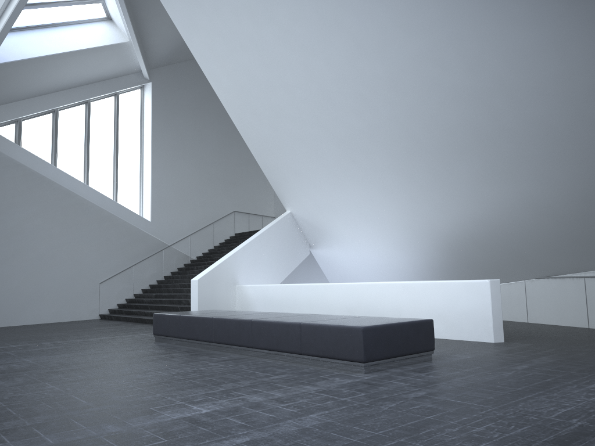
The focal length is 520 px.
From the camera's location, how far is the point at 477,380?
5.72 meters

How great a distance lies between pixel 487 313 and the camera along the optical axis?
905 cm

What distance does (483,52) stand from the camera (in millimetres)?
8446

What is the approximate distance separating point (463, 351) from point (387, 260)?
29.4ft

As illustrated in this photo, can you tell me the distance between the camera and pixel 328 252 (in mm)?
19697

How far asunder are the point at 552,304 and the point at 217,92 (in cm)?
1057

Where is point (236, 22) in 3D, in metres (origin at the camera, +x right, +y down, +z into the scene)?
(-1.41, -4.65, 11.93)

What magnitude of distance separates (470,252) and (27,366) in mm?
10412

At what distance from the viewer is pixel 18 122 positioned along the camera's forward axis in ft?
56.1

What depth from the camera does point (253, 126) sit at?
608 inches

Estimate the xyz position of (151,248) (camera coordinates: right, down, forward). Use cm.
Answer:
(-586, 104, 2074)

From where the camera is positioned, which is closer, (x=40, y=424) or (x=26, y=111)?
(x=40, y=424)

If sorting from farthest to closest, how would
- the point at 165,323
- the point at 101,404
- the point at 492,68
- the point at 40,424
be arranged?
the point at 165,323 > the point at 492,68 > the point at 101,404 > the point at 40,424

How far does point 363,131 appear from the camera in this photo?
1220cm

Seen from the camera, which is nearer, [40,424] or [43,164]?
[40,424]

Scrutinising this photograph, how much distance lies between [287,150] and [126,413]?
11407mm

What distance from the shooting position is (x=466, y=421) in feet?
13.4

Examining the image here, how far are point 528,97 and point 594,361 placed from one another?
432 cm

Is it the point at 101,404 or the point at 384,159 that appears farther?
the point at 384,159

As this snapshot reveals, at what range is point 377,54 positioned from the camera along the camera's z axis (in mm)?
9951

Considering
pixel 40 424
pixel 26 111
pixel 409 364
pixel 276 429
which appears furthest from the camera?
pixel 26 111

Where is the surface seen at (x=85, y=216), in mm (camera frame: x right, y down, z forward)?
(-7555, -217, 18331)

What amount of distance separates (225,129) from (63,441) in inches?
877
